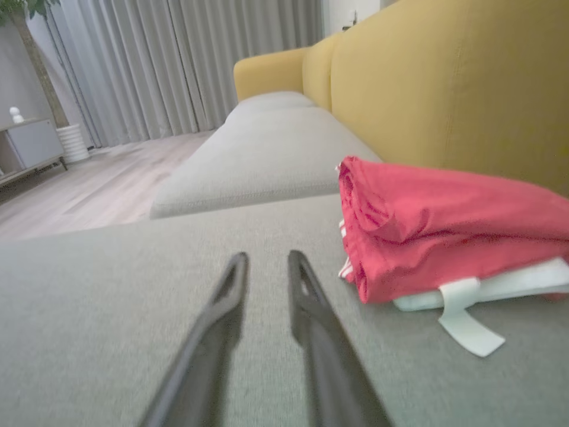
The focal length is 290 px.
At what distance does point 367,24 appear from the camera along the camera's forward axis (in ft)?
3.281

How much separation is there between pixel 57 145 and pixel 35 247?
2.840m

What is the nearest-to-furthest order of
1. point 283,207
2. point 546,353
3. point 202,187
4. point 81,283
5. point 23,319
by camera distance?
1. point 546,353
2. point 23,319
3. point 81,283
4. point 283,207
5. point 202,187

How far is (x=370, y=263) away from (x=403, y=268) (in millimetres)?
22

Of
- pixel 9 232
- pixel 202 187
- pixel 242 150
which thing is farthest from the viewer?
pixel 9 232

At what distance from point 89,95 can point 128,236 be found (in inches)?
154.36

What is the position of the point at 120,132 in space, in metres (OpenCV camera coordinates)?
(-2.040, -1.010, 3.571)

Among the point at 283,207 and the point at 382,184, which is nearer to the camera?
the point at 382,184

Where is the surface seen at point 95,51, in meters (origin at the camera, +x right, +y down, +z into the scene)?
(-2.119, -1.815, 3.215)

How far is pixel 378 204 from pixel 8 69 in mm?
3692

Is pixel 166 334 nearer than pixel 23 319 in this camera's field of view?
Yes

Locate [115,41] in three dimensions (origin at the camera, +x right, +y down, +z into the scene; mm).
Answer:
(-1856, -1900, 3191)

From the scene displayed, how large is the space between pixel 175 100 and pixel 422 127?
3465 millimetres

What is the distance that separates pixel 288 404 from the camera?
162 millimetres

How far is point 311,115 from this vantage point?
1219mm

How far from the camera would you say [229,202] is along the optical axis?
1.991 feet

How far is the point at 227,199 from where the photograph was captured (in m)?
0.608

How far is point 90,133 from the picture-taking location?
11.631 feet

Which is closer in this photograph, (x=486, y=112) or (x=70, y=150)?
(x=486, y=112)

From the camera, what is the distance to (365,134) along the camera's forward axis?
961 mm

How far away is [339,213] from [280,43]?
3.468 meters

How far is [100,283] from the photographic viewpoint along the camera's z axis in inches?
11.11

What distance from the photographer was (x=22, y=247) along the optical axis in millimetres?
413
